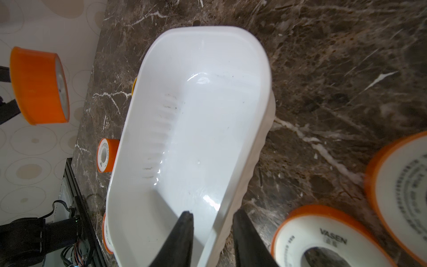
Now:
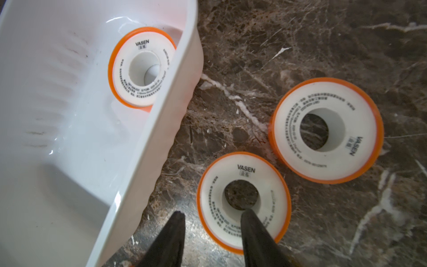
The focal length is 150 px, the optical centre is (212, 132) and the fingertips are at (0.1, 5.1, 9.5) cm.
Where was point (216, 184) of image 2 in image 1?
[292, 244]
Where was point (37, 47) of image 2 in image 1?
[148, 110]
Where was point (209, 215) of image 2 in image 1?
out of view
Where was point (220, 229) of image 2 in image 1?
out of view
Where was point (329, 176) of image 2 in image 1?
out of view
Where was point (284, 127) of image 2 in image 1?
[394, 192]
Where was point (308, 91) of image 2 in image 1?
out of view
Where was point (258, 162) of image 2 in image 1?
[352, 232]
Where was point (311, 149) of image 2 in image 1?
out of view
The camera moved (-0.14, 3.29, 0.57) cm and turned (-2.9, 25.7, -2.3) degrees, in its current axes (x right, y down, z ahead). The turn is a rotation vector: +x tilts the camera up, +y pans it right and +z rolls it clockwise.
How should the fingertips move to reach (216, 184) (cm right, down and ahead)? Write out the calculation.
Match in image 1: (292, 244)
Lens distortion: small, but non-square pixels can throw off triangulation
Estimated depth ≈ 12.3 cm
Right of the camera ≈ 0.3 cm
Down from the camera ≈ 4.0 cm
Offset = (right, down, depth) - fingertips = (0.3, 4.0, 12.3) - (0.1, 5.1, 9.5) = (0.2, -1.1, 2.8) cm
Between the fingers? no
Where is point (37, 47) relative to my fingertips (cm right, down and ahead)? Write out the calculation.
Match in image 1: (148, 110)
Lens distortion: small, but non-square pixels can throw off triangulation
Estimated depth ≈ 14.5 cm
Right of the camera ≈ -17.1 cm
Down from the camera ≈ -7.7 cm
Offset = (right, down, depth) - fingertips = (-17.1, -7.7, 14.5) - (0.1, 5.1, 9.5) = (-17.2, -12.8, 5.0) cm
Between the fingers? no
